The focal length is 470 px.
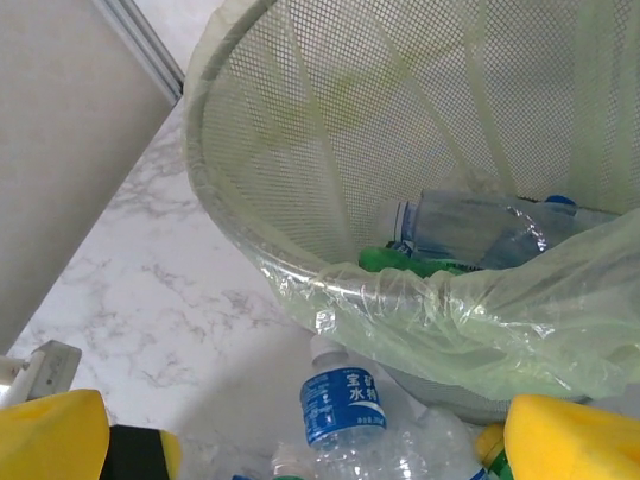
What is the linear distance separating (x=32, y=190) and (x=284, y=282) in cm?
65.1

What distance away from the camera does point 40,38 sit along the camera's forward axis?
25.32 inches

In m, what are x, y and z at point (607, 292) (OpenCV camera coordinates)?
(0.073, 0.013, 0.121)

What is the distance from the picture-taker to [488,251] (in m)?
0.39

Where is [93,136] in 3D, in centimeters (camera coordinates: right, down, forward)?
(-36.7, -16.8, 73.9)

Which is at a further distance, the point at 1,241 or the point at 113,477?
the point at 1,241

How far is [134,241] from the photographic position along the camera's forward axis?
63.4cm

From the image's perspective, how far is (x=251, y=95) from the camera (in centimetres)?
28.0

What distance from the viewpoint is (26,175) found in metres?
0.65

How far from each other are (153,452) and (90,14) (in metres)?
0.68

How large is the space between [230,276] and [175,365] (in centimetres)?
11.5

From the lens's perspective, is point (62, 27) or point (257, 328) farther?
point (62, 27)

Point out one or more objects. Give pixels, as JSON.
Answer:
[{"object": "clear bottle", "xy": [476, 228]}]

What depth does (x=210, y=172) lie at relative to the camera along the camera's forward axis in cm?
21.1

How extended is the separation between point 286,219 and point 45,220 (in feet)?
1.80

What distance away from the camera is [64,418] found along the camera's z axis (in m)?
0.08

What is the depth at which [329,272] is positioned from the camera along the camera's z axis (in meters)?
0.15

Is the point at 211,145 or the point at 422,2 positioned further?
the point at 422,2
